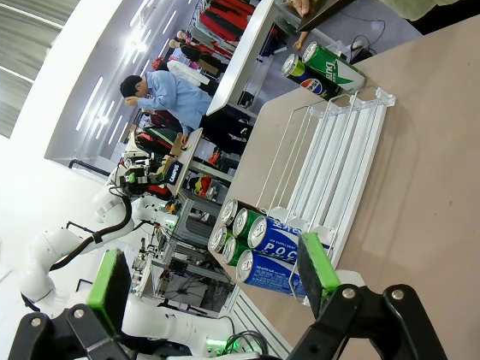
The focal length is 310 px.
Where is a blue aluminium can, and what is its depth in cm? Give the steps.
Position in the image: (272, 238)
Opposite edges: (269, 255), (280, 222)
Size in pixels = sqrt((280 - 269)**2 + (255 - 222)**2) = 35 px
Physical size ~ 5.2 cm
Distance = focal length * physical size / size in pixels = 310 * 5.2 / 35 = 46.1 cm
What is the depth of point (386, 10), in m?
2.138
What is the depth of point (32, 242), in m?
0.845
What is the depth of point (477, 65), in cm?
33.2
